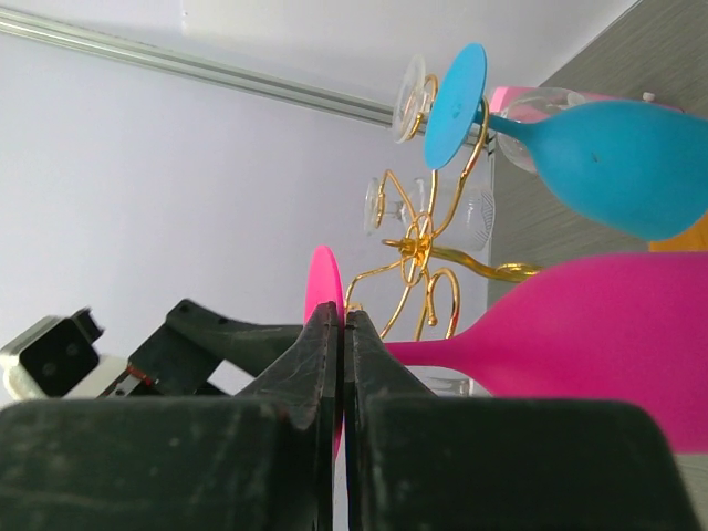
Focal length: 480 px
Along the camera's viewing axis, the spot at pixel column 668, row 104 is 54.5 cm out.
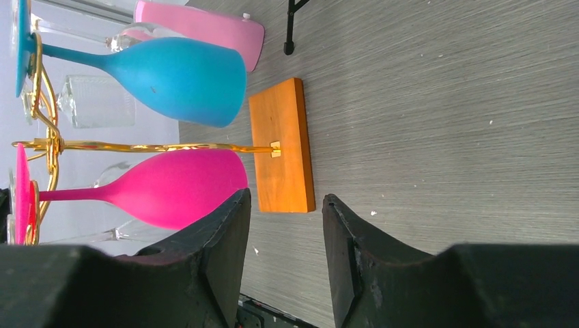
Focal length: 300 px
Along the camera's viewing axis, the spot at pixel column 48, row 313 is 3.0 cm out.
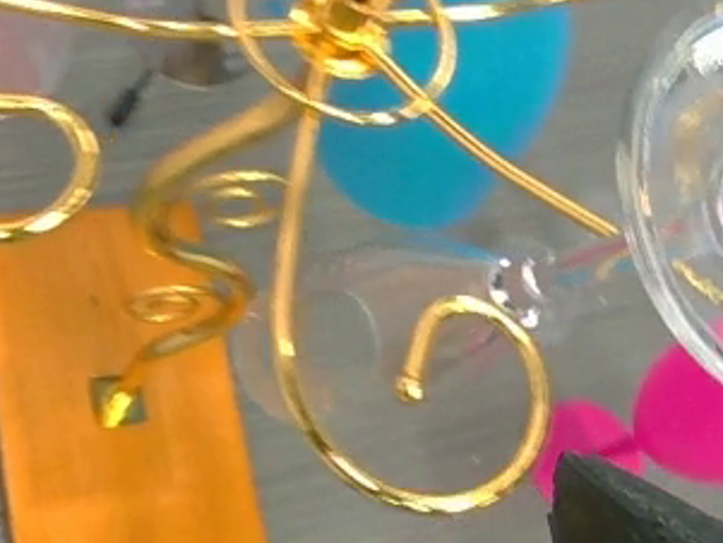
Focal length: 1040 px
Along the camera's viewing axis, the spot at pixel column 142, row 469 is 49.4 cm out.
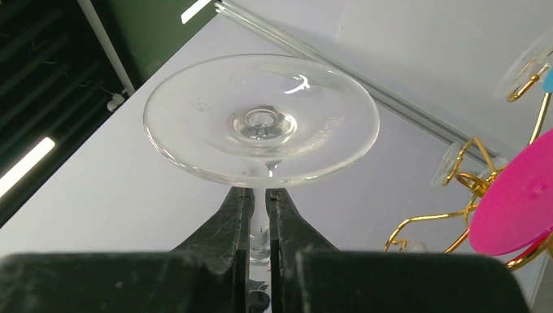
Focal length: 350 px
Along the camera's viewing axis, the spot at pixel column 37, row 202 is 71.2 cm out.
